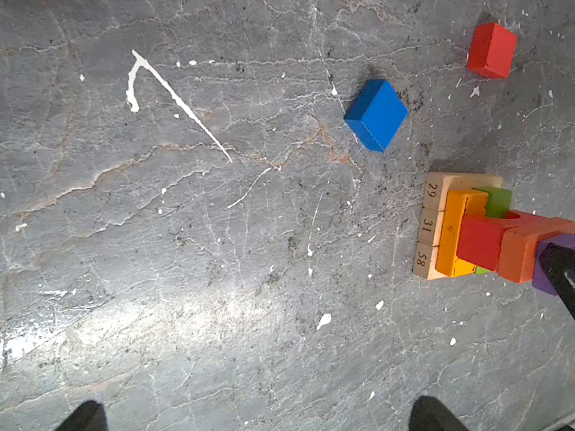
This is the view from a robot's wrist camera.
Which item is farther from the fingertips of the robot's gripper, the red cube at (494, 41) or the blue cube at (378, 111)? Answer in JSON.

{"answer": "red cube"}

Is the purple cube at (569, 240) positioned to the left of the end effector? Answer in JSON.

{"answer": false}

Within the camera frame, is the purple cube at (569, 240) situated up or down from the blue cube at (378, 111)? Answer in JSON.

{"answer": "down"}

